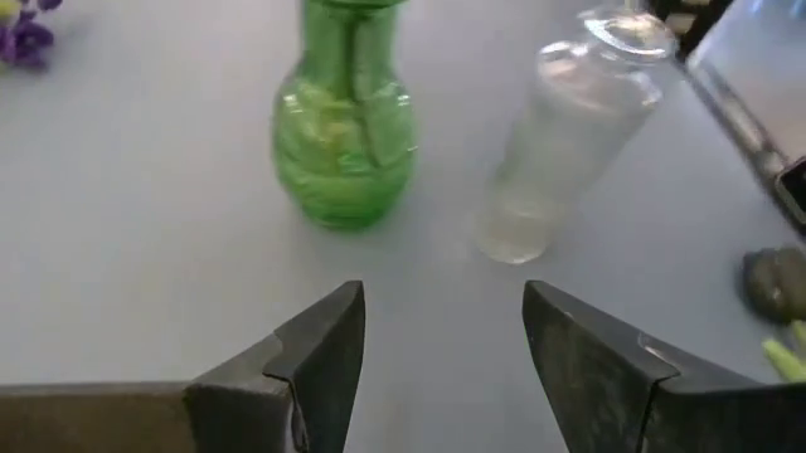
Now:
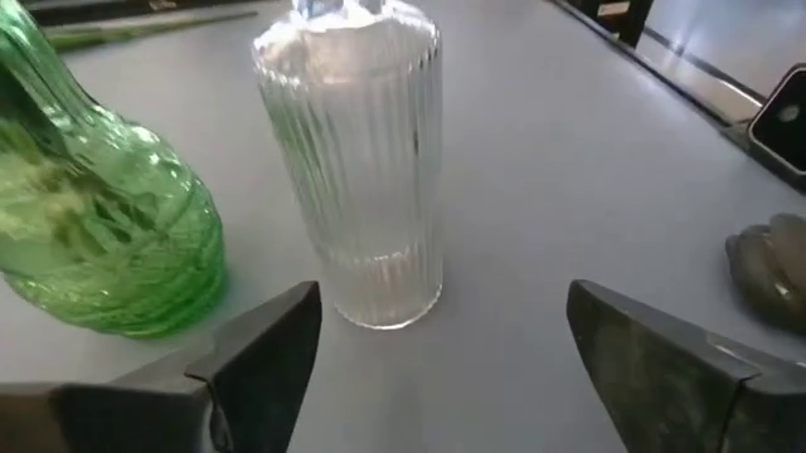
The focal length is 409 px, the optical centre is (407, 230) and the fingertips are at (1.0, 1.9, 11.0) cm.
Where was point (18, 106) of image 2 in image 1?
[347, 60]
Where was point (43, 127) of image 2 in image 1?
[355, 78]
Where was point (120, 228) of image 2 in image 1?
[363, 160]
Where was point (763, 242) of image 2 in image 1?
[773, 261]
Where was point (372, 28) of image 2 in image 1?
[615, 81]
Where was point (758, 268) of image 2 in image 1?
[765, 277]
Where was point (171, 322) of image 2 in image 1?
[346, 224]
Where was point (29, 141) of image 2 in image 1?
[345, 85]
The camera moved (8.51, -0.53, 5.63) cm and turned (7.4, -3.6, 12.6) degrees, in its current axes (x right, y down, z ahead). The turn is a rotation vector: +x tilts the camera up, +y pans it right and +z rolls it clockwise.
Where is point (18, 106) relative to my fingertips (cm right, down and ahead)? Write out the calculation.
Match in image 1: (347, 60)
Lens distortion: small
With the camera's turn undone = (347, 60) rotated by (-7.4, 3.6, -12.6) degrees = (347, 133)
Shift in x = 347 - 18 = 329 px
Pixels from centre = 347 - 407 = -60 px
Depth = (focal length * move right - pixels from centre * move ahead) / shift = (409 * 8.51 - (-60) * 5.63) / 329 = (3480.59 - (-337.8)) / 329 = 3818.39 / 329 = 11.6 cm
Right of the camera ~ -11.2 cm
Down from the camera ~ -3.6 cm
Offset = (right, down, depth) - fingertips = (-11.2, -3.6, 11.6) - (1.0, 1.9, 11.0) = (-12.2, -5.5, 0.6) cm
Between the fingers? no
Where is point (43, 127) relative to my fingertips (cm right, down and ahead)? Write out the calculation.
Match in image 1: (355, 78)
Lens distortion: small
With the camera's turn undone = (355, 78) rotated by (-7.4, 3.6, -12.6) degrees = (357, 148)
Shift in x = 357 - 43 = 314 px
Pixels from centre = 357 - 407 = -50 px
Depth = (focal length * move right - pixels from centre * move ahead) / shift = (409 * 8.51 - (-50) * 5.63) / 314 = (3480.59 - (-281.5)) / 314 = 3762.09 / 314 = 12.0 cm
Right of the camera = (x - centre x) * depth / focal length = (43 - 407) * 12.0 / 409 = -10.7 cm
Down from the camera = (y - centre y) * depth / focal length = (127 - 230) * 12.0 / 409 = -3.0 cm
Offset = (right, down, depth) - fingertips = (-10.7, -3.0, 12.0) - (1.0, 1.9, 11.0) = (-11.7, -4.9, 1.0) cm
Between the fingers? no
